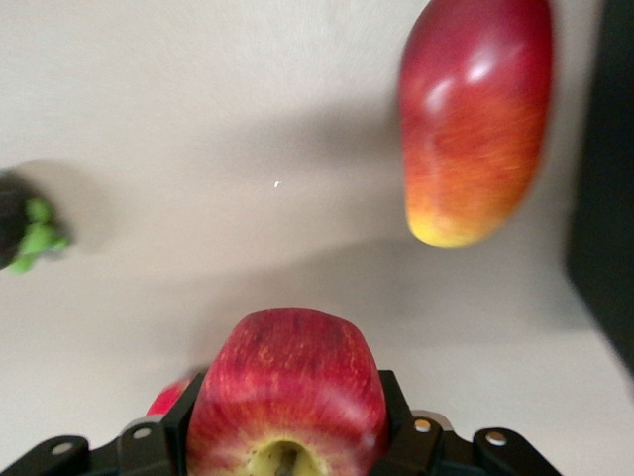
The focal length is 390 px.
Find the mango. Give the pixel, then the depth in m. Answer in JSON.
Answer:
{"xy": [475, 113], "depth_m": 0.147}

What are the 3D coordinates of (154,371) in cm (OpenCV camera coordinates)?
(-13.5, 10.5, 31.1)

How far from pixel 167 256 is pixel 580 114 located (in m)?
0.26

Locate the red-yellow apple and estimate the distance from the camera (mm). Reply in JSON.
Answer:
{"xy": [285, 392], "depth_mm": 112}

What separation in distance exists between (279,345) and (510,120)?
120mm

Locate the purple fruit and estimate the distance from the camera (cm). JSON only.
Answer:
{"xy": [25, 233], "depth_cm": 23.3}

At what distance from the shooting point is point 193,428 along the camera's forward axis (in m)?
0.12

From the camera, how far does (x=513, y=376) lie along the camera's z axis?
26.7 centimetres

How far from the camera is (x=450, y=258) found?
234mm

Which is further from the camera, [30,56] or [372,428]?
[30,56]

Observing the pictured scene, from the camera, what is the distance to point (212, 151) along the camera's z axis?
224mm

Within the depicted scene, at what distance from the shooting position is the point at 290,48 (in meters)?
0.20

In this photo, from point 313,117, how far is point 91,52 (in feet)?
0.41

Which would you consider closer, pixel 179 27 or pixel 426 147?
pixel 426 147

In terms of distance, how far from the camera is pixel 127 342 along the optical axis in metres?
0.30

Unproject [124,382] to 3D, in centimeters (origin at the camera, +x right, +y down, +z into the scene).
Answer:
(-16.5, 11.8, 32.2)

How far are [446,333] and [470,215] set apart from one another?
0.12 m

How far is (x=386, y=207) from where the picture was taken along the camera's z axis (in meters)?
0.23

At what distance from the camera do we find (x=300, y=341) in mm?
127

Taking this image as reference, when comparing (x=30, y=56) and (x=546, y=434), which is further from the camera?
(x=546, y=434)
